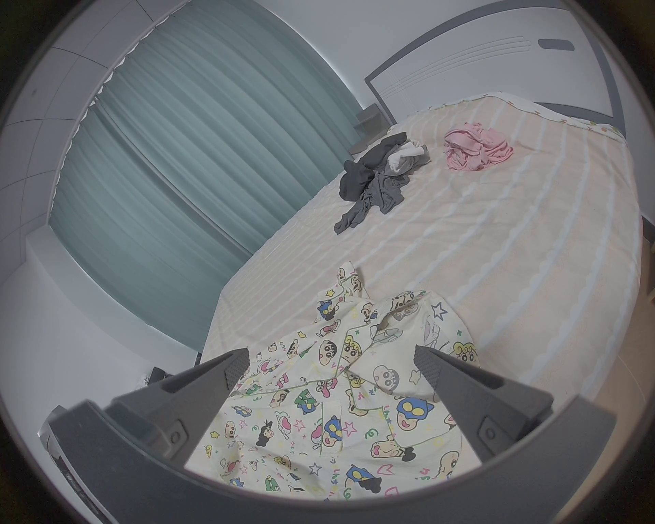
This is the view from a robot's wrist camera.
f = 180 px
> What's the range from the camera to the spot at <364, 156>?
about 57.7 centimeters
> What's the z-distance of the spot at <318, 424> from the camera?
about 23.6 centimeters
> Estimate how far the spot at <470, 341> lies from the spot at <435, 176> in the physical scene.
about 47.5 centimeters
> How much distance separates the camera from the spot at <470, 341>?
about 17.6 centimeters
> the depth at the spot at <224, 203>?
about 132.7 centimeters
> What's the distance to the spot at <392, 122> from the camera position?
about 112.3 centimeters
> Hey, which is nearer the camera, the spot at <454, 331> or the spot at <435, 176>?
the spot at <454, 331>
